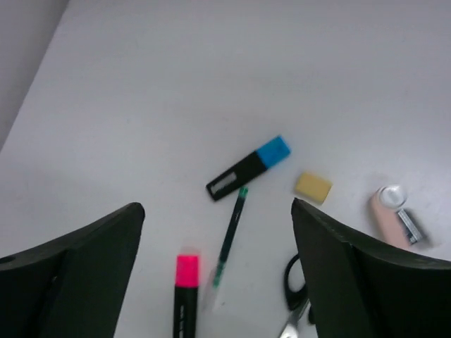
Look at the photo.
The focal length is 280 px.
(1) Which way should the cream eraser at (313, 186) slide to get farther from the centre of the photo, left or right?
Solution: right
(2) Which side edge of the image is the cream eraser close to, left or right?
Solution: right
